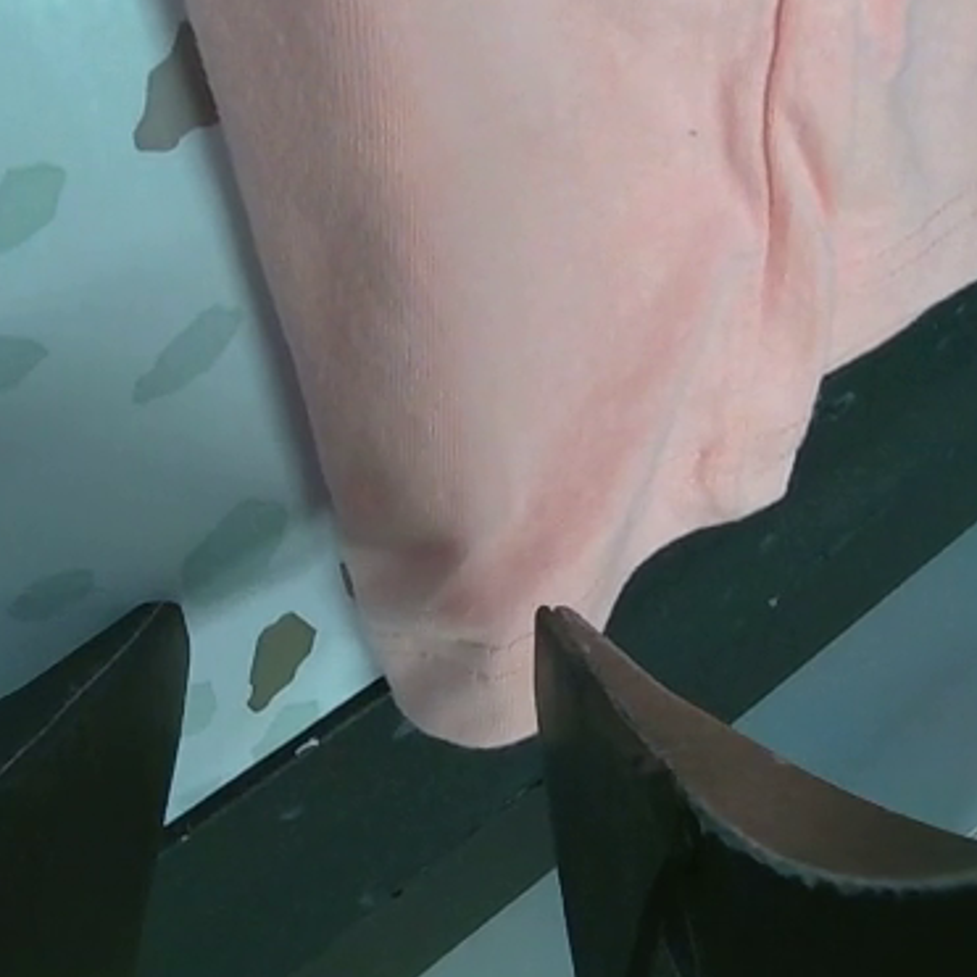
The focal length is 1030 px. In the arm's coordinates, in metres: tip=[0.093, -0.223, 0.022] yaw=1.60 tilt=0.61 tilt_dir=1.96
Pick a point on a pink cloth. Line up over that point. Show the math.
Pink cloth: at (625, 111)
Going straight down, the gripper lands at: (296, 551)
Gap right in the picture ~ 0.051 m
Gap up in the picture ~ 0.063 m
Picture right, in the arm's axes = (cos(yaw), sin(yaw)) = (cos(1.60), sin(1.60)) = (-0.029, 1.000)
Picture up, in the arm's axes = (-sin(yaw), cos(yaw)) = (-1.000, -0.029)
Move = gap right * picture right + gap up * picture up = 0.051 * (-0.029, 1.000) + 0.063 * (-1.000, -0.029) = (-0.064, 0.049) m
New position = tip + move = (0.093, -0.223) + (-0.064, 0.049) = (0.029, -0.174) m
Length of the move = sqrt((-0.064)**2 + 0.049**2) = 0.081 m
Lined up already (within 0.02 m)? 0.081 >= 0.02, so no
